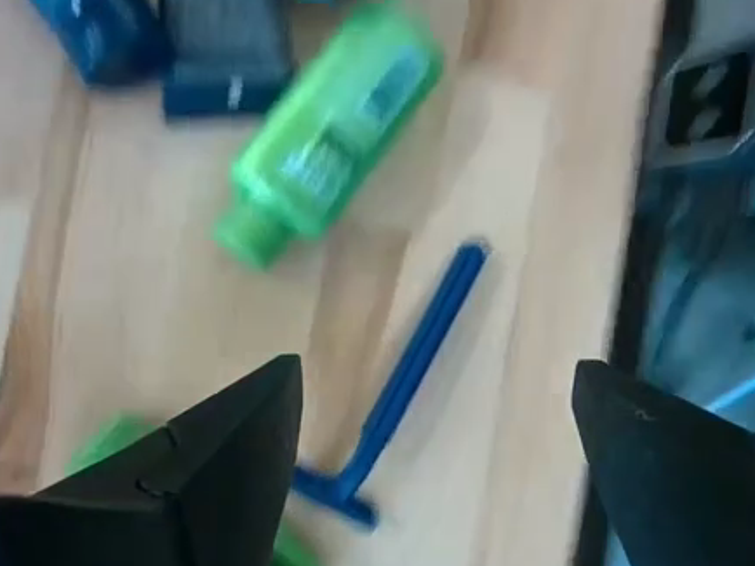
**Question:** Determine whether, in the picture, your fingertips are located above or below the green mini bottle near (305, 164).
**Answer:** below

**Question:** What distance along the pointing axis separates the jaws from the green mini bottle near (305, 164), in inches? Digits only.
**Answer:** 3

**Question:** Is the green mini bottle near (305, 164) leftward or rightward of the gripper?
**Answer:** left

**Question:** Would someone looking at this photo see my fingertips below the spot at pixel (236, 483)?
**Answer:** no

